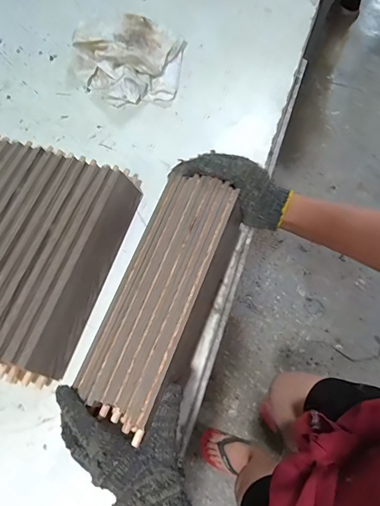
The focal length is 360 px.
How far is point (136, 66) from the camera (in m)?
0.611
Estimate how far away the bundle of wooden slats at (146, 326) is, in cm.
41.1
